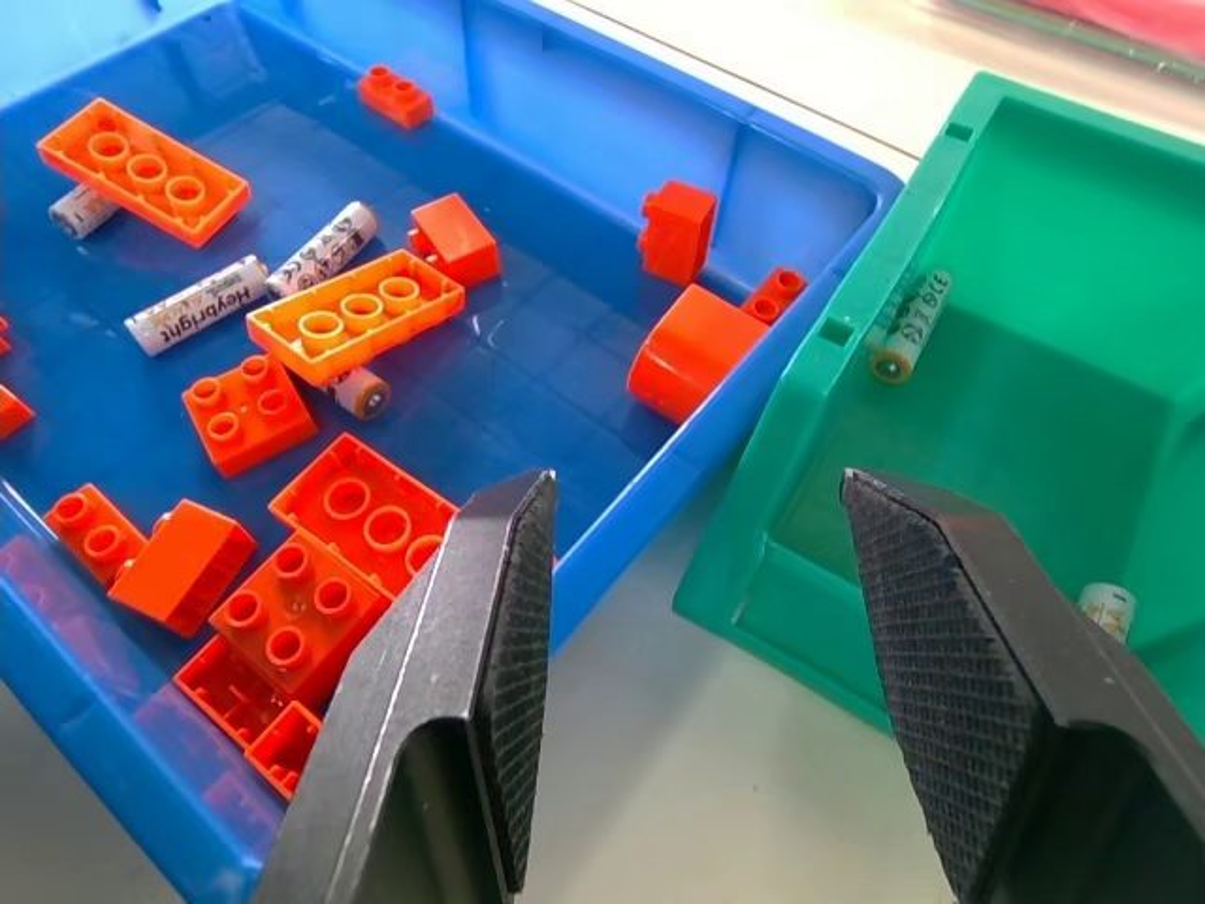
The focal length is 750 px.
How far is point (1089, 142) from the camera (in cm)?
20.8
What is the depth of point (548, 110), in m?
0.28
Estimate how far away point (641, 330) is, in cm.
25.7
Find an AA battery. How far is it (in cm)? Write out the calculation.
Position in the image: (81, 211)
Edges: (63, 228), (98, 194)
Size in the image = sqrt((98 - 63)^2 + (228 - 194)^2) = 49 px
True size ≈ 1.8 cm
Depth = focal length * true size / size in the image = 750 * 1.8 / 49 = 27.6 cm
